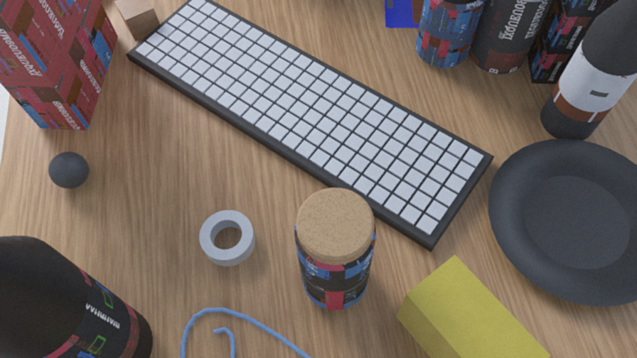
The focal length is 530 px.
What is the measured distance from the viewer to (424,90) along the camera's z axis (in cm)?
62.9

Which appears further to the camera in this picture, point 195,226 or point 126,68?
point 126,68

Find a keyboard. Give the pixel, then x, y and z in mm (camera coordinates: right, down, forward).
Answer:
(316, 117), at (-2, -69, 594)

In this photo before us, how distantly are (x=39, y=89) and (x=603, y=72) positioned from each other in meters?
0.556

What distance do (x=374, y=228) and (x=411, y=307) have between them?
0.084 meters

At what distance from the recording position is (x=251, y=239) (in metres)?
0.525

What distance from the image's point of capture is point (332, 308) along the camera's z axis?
1.636 ft

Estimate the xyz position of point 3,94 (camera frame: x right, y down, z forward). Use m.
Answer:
(-0.912, -0.244, 1.535)

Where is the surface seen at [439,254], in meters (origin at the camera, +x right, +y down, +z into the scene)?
(0.121, 0.076, 0.533)

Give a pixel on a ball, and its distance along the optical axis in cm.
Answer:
(68, 170), 54.9 cm

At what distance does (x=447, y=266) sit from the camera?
0.445 m

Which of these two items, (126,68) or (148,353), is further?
(126,68)

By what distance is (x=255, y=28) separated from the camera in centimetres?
66.4

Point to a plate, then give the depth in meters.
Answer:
(569, 219), 0.542 meters

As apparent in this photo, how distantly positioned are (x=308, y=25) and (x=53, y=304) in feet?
1.554

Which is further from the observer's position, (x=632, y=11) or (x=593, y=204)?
(x=593, y=204)

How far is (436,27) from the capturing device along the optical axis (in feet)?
1.922

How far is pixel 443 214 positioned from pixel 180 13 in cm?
41.4

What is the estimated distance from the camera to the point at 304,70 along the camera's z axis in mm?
630

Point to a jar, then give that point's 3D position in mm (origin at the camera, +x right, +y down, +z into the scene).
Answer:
(335, 246), at (12, 50, 388)

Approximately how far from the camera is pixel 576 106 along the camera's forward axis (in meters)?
0.541
